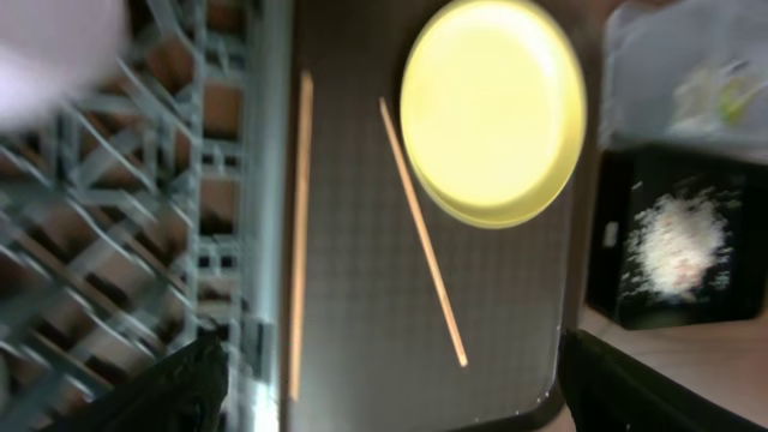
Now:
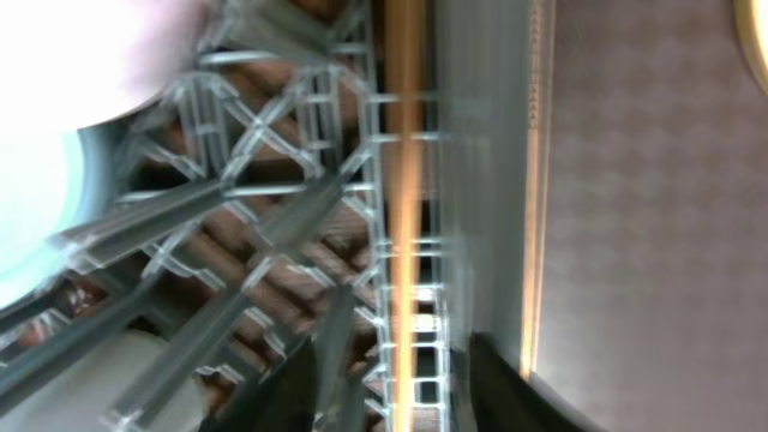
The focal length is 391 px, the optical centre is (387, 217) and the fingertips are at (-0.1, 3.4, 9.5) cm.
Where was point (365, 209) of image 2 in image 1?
[186, 218]
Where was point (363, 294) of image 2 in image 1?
[175, 282]
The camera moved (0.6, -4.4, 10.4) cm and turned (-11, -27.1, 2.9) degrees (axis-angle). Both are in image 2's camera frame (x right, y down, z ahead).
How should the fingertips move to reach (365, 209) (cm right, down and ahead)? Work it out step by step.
Same point in image 1: (186, 218)
Lens distortion: small
With the camera's turn undone = (186, 218) rotated by (11, 27.1, -2.9) degrees = (384, 150)
Parallax in y = 150 − 209 = -59 px
Pixels from centre = 150 − 217 = -67 px
Depth = (focal length × move down − pixels from centre × move ahead) / parallax = (391 × (-4.4) − (-67) × 10.4) / (-59) = (-1720.4 − (-696.8)) / (-59) = -1023.6 / (-59) = 17.3 cm
Right of the camera = (x − centre x) × depth / focal length = (365 − 387) × 17.3 / 391 = -1.0 cm
Down from the camera = (y − centre y) × depth / focal length = (209 − 217) × 17.3 / 391 = -0.4 cm
From the fingertips = (right, down, depth) − fingertips = (-1.0, -0.4, 17.3) − (-0.1, 3.4, 9.5) = (-0.9, -3.8, 7.8) cm
If I closed now, would that point be between the fingertips? no
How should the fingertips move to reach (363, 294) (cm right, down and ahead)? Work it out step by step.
Same point in image 1: (175, 282)
Lens distortion: small
With the camera's turn undone = (175, 282) rotated by (11, 27.1, -2.9) degrees = (381, 207)
Parallax in y = 207 − 294 = -87 px
Pixels from centre = 207 − 217 = -10 px
Depth = (focal length × move down − pixels from centre × move ahead) / parallax = (391 × (-4.4) − (-10) × 10.4) / (-87) = (-1720.4 − (-104)) / (-87) = -1616.4 / (-87) = 18.6 cm
Right of the camera = (x − centre x) × depth / focal length = (363 − 387) × 18.6 / 391 = -1.1 cm
Down from the camera = (y − centre y) × depth / focal length = (294 − 217) × 18.6 / 391 = 3.7 cm
From the fingertips = (right, down, depth) − fingertips = (-1.1, 3.7, 18.6) − (-0.1, 3.4, 9.5) = (-1.0, 0.3, 9.1) cm
If I closed now, would that point be between the fingertips? no
